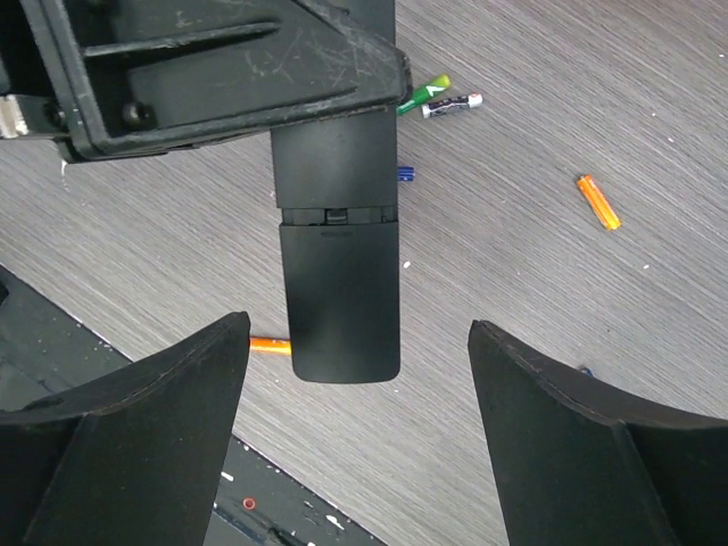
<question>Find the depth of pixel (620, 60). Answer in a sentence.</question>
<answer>The depth is 308 millimeters.</answer>
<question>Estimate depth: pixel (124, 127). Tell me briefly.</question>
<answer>Somewhere near 116 millimeters.</answer>
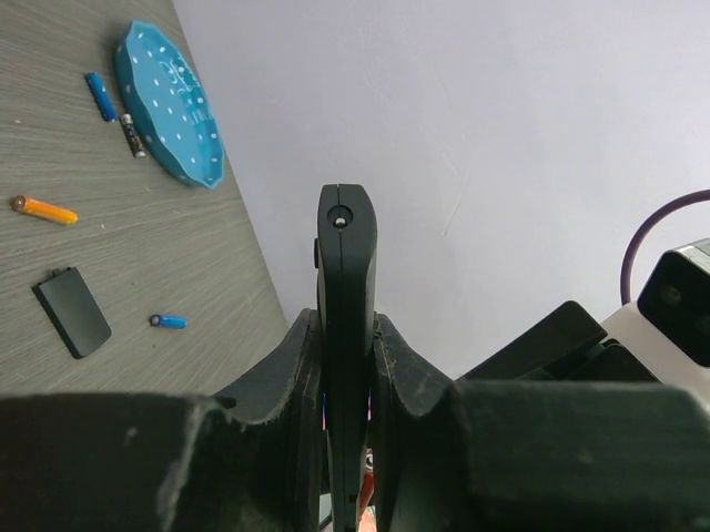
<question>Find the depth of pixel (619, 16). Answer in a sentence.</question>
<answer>The depth is 678 millimeters.</answer>
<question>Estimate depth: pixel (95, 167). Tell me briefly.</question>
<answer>Somewhere near 364 millimeters.</answer>
